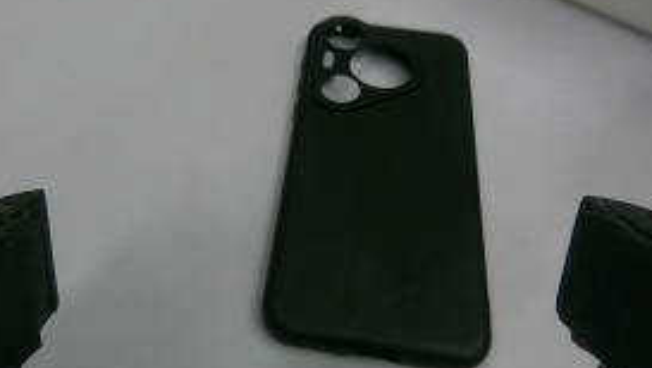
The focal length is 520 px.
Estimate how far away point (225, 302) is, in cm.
18.6
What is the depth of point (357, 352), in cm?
17.3
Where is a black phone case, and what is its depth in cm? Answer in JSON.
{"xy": [376, 290], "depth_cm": 17.9}
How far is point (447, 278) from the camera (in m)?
0.182
